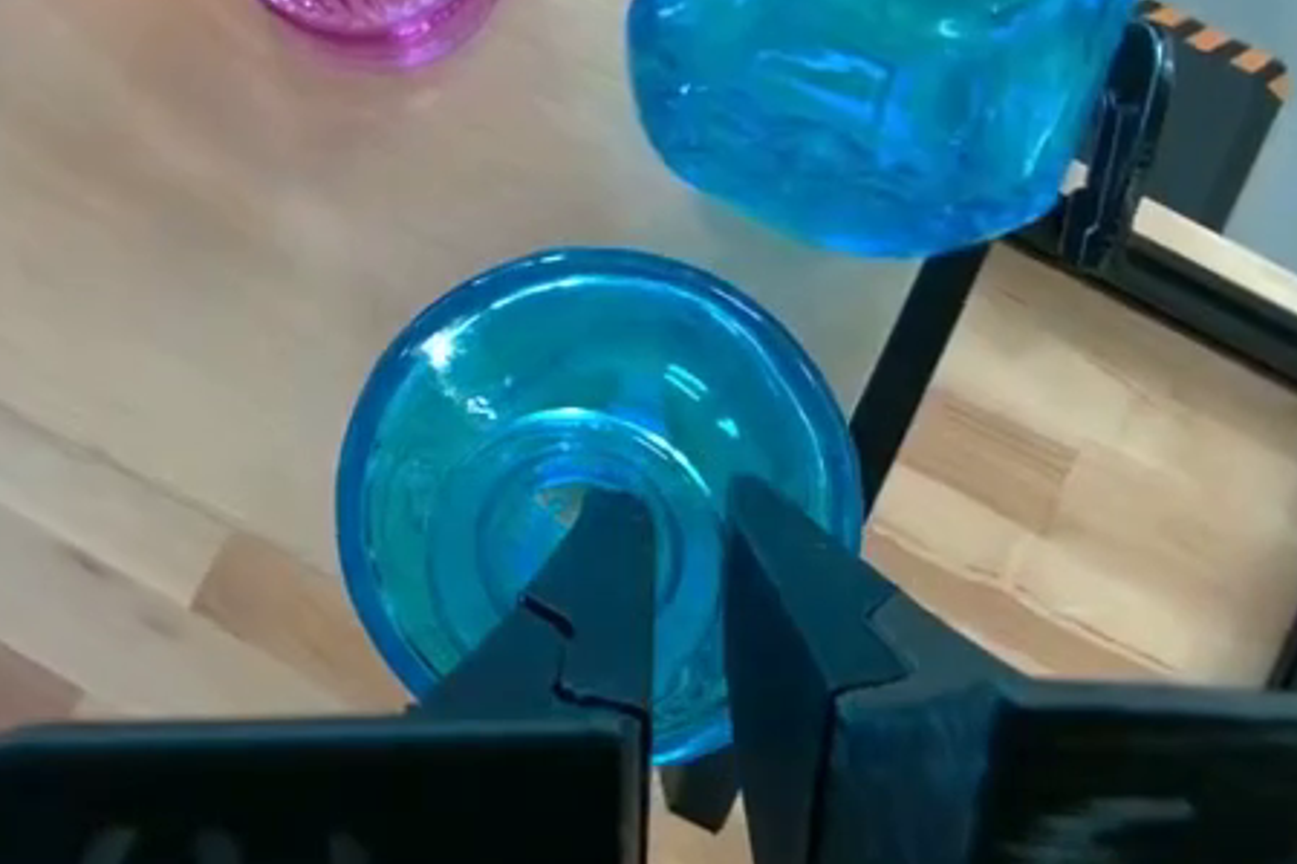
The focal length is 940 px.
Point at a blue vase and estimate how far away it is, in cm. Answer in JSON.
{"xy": [882, 1], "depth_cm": 11.8}
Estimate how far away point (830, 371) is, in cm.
21.7
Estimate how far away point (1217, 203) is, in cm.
123.2
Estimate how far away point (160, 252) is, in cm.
22.0
